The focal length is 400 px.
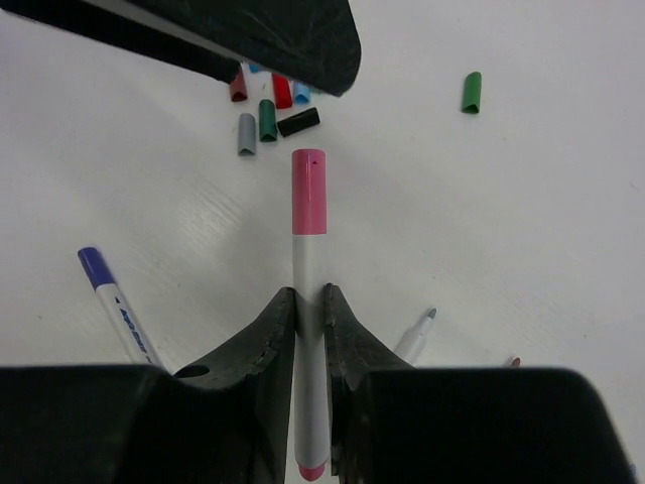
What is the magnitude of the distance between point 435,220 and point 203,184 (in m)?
0.165

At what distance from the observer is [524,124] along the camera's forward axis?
0.296 meters

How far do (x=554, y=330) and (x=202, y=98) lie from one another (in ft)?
0.973

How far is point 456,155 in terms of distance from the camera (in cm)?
28.8

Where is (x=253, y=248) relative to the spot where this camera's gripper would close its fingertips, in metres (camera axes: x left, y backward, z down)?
(0.042, -0.119, -0.017)

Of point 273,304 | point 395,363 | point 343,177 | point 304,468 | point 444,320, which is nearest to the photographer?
point 395,363

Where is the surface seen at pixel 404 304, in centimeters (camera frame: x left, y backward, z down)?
(-5.2, -25.8, 3.8)

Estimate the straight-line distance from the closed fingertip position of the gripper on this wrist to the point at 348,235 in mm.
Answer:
126

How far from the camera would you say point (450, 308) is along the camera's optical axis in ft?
0.843

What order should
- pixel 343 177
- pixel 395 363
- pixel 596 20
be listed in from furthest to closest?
pixel 596 20 > pixel 343 177 > pixel 395 363

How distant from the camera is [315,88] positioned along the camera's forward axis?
9.2cm

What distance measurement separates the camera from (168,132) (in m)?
0.294

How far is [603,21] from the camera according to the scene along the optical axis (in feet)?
1.059

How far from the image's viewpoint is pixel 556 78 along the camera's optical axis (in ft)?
1.008

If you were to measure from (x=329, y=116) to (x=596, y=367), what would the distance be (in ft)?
0.804

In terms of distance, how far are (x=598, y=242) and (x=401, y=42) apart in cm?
20.9

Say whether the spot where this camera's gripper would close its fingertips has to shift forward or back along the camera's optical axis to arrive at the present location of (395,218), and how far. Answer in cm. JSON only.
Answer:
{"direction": "forward", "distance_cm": 12.5}

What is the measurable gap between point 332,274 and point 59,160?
215mm

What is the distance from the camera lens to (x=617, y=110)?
0.299 meters

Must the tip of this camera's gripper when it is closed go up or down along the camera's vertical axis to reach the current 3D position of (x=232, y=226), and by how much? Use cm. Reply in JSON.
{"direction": "up", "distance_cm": 3.2}

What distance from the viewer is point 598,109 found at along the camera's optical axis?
299 mm

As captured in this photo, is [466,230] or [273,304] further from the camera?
[466,230]

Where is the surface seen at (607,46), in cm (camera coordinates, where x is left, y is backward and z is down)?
(-22.7, -31.6, -15.9)

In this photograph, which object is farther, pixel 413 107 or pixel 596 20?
pixel 596 20

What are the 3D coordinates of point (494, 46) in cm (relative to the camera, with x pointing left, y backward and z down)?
(-13.6, -31.6, -15.8)

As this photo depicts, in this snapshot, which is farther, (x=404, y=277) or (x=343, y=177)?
(x=343, y=177)

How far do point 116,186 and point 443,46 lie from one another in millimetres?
272
